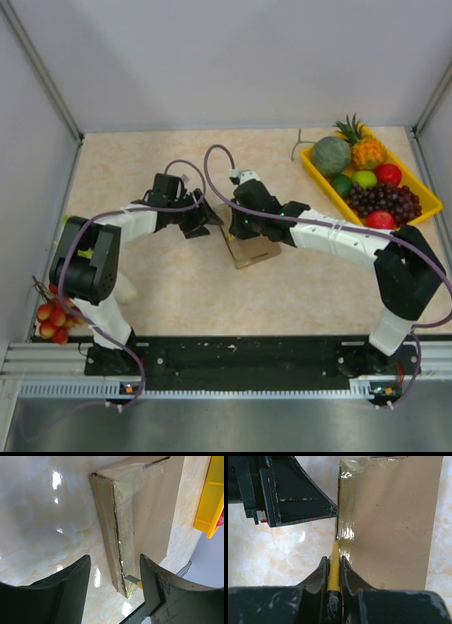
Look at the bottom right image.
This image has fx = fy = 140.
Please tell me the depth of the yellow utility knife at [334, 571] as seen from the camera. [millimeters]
111 mm
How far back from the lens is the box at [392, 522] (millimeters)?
190 mm
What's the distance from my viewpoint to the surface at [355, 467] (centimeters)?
19.6 cm
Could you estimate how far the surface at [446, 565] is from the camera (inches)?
8.2 in
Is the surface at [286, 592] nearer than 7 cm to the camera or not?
yes
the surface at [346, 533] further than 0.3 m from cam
no
